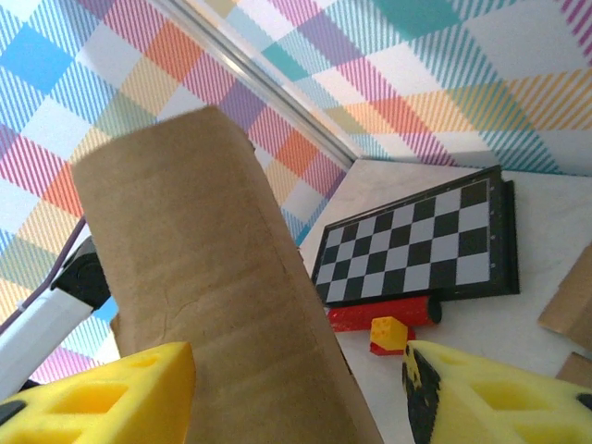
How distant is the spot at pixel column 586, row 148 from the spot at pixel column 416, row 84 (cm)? Around 21.9 cm.
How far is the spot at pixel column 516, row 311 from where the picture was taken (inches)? Around 16.7 in.
